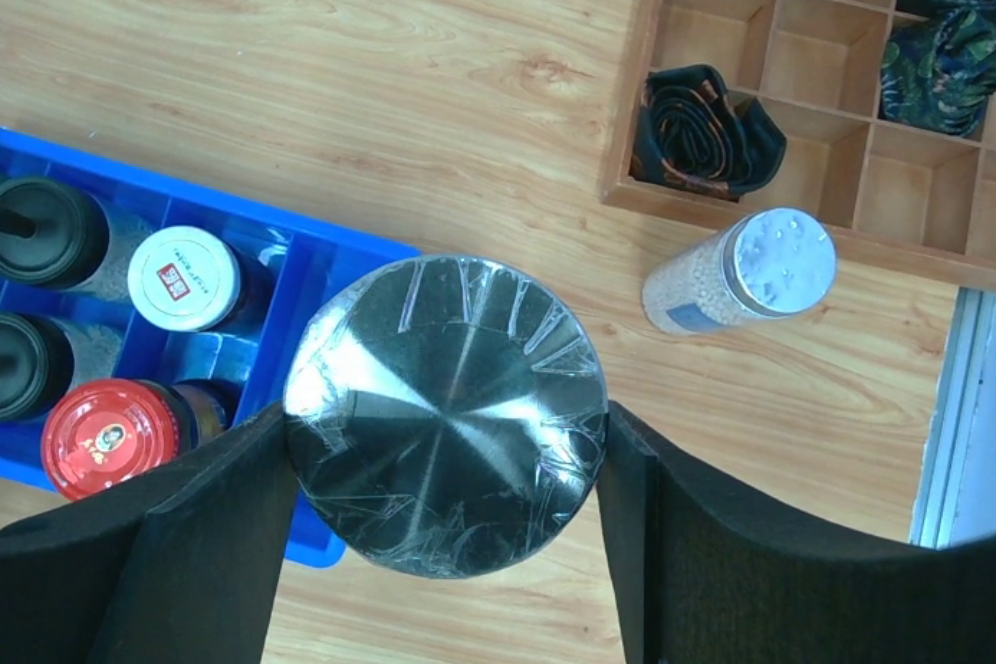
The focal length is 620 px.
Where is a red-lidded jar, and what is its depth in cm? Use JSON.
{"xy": [125, 423], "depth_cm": 30.7}
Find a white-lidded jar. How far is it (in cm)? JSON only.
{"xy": [750, 276], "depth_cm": 32.1}
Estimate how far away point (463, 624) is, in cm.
44.5
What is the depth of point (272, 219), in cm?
37.6
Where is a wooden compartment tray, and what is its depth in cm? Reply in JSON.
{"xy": [955, 210], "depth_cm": 45.2}
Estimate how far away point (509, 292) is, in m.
0.130
